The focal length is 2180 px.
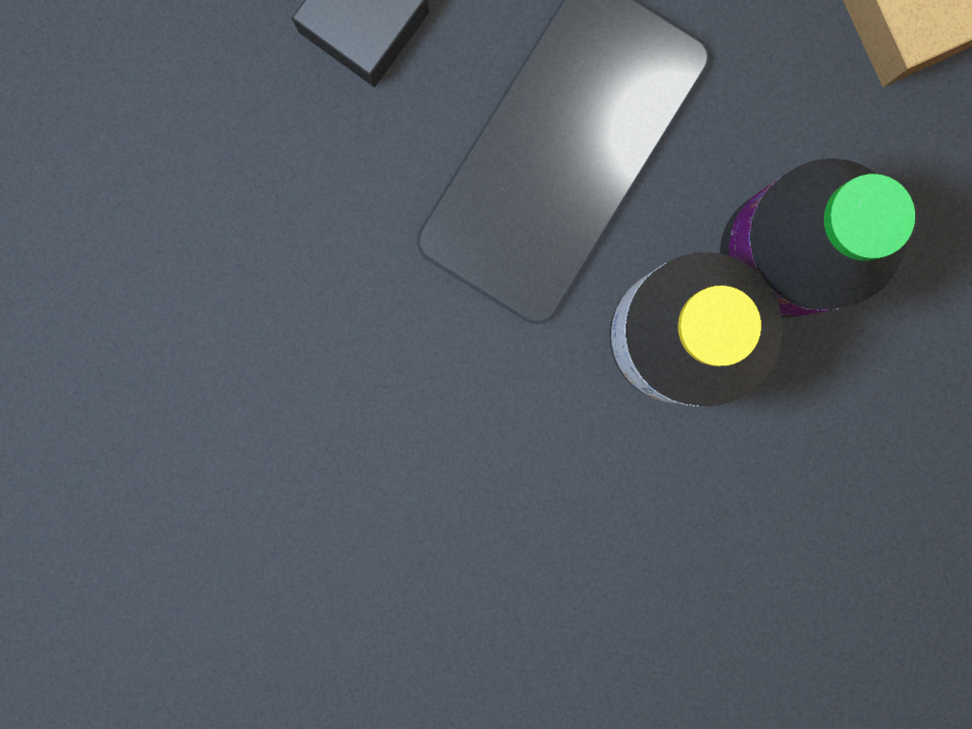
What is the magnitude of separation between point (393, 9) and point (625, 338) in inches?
7.44

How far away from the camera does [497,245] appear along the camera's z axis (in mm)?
1001

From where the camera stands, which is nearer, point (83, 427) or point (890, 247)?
point (890, 247)

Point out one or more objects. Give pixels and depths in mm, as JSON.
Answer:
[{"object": "phone", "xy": [563, 153], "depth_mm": 1002}]

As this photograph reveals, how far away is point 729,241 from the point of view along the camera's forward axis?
971 millimetres

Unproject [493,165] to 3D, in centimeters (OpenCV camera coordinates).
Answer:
(0.3, -9.1, 100.2)

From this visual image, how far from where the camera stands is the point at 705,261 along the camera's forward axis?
34.18 inches

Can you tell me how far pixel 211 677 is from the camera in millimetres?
1008

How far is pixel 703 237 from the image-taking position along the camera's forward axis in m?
1.010

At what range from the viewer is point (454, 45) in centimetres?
101.0

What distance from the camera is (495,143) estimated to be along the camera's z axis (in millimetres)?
1002

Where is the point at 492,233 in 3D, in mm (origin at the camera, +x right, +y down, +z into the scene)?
(3, -60, 1001)

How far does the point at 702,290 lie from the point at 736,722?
27.3 centimetres

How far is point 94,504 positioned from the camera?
1.009 metres

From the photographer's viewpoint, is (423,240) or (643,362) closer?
(643,362)

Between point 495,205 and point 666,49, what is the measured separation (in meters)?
0.106

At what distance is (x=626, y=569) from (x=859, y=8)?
10.90 inches

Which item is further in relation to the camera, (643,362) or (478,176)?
(478,176)
